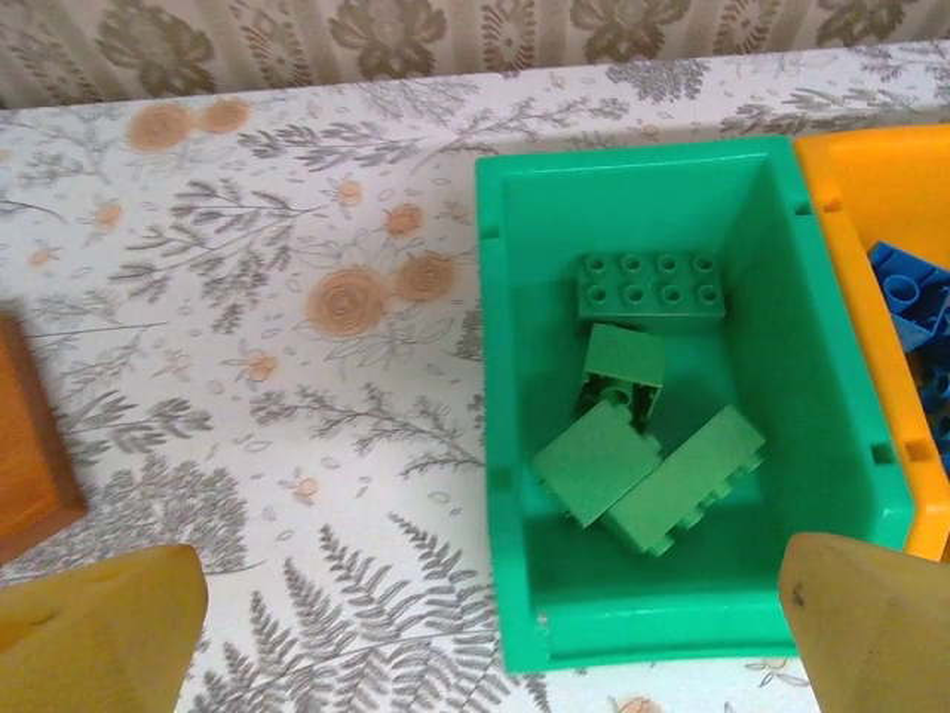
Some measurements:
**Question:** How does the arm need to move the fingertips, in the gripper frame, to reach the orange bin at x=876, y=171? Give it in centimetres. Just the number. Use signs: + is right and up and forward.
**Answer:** [+15.2, +4.0, +16.4]

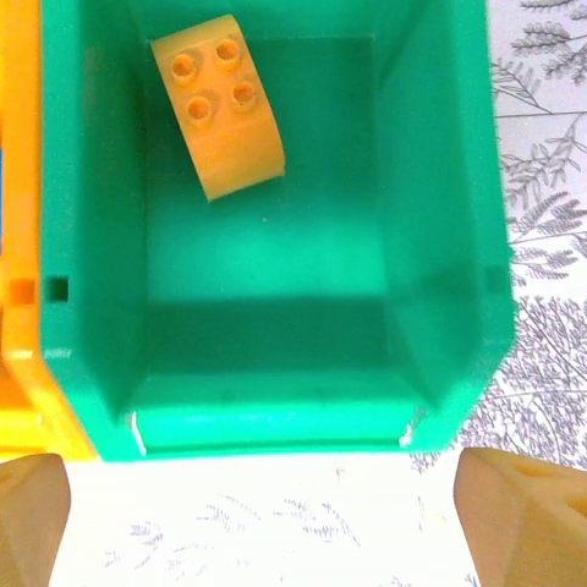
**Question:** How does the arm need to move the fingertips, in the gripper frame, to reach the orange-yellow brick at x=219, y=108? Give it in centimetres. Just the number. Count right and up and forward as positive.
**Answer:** [-1.3, +6.0, +10.5]

